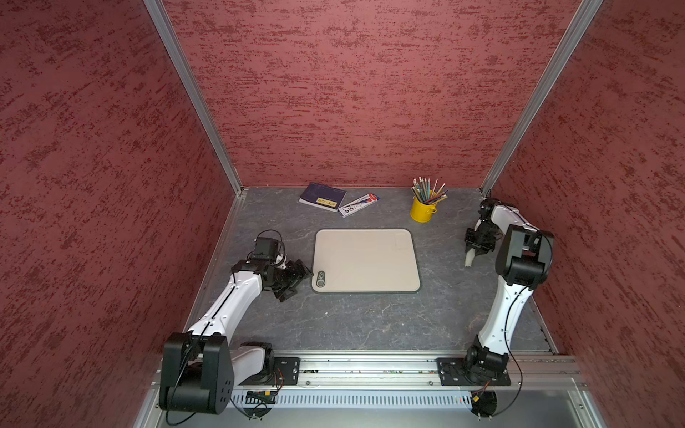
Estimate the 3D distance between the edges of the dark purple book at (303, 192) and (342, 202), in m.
0.189
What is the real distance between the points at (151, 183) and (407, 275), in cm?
85.7
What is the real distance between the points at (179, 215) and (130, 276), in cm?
24.2
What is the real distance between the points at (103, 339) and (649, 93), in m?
1.359
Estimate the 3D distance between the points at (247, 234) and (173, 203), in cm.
30.5
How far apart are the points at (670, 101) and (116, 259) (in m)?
1.291
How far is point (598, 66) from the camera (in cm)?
70.6
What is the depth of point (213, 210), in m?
1.060
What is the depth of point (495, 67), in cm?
84.7
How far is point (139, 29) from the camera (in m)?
0.687
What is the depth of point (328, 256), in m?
0.992
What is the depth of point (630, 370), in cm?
62.5
